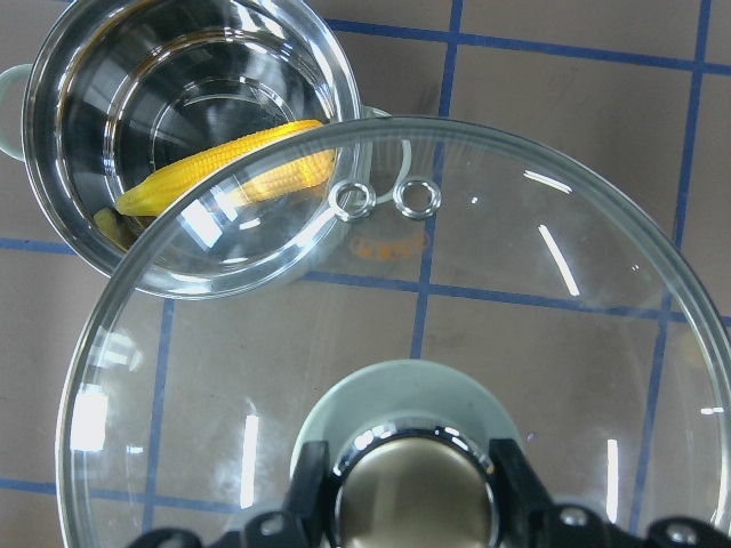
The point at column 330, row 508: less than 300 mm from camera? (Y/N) Y.
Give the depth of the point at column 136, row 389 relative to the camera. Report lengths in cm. 21.0 cm.
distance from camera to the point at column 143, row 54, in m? 0.420 m.
